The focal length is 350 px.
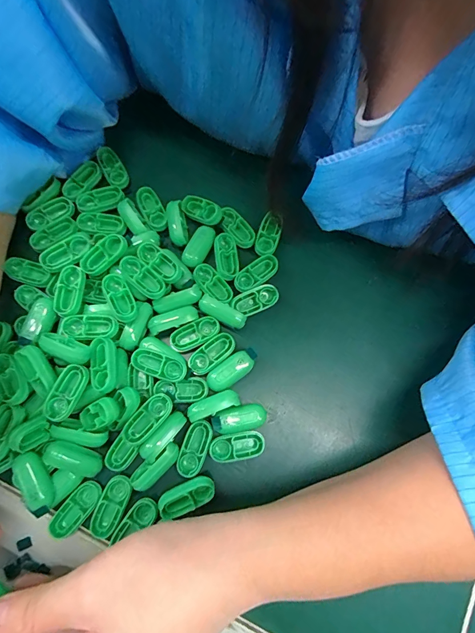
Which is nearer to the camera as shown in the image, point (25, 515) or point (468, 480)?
point (468, 480)

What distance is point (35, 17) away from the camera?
180 millimetres

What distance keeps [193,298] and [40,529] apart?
0.553 feet

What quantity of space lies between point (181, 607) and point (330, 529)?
2.65 inches

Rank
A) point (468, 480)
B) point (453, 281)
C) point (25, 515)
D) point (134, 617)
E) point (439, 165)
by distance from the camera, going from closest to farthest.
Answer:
point (134, 617) < point (468, 480) < point (439, 165) < point (25, 515) < point (453, 281)

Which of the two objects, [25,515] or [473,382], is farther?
[25,515]

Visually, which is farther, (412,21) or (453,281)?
(453,281)

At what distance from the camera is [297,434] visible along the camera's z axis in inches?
8.79

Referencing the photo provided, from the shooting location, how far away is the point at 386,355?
0.803 feet

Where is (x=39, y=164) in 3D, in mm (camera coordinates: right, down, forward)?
(-129, -99, 230)

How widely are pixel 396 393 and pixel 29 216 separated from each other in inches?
11.04

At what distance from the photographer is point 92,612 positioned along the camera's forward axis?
0.424 ft

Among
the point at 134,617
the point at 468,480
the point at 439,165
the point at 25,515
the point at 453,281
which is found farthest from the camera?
the point at 453,281

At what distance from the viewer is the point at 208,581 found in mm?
136

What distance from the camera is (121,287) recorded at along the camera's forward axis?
9.04 inches

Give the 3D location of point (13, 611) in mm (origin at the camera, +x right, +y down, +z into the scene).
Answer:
(-94, 124, 142)

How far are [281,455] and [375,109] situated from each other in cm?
21.7

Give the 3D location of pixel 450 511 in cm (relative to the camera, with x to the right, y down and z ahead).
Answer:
(9.4, 8.6, 15.5)

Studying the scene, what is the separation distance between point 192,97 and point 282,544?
0.261 meters

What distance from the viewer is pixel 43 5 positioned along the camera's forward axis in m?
0.179

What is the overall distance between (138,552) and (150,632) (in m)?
0.026

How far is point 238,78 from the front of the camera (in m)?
0.204

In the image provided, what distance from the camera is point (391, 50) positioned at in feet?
0.644
